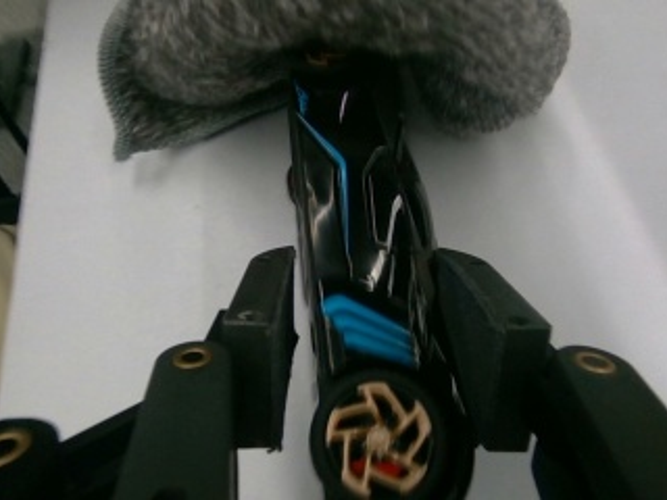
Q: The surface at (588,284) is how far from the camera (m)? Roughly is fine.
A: 0.15 meters
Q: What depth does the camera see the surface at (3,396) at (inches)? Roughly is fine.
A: 5 inches
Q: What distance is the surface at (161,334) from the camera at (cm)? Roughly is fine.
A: 15 centimeters
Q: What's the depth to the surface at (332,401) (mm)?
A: 62 millimeters
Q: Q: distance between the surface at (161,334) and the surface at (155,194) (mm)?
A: 56 millimeters
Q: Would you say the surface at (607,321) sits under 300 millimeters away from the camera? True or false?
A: True
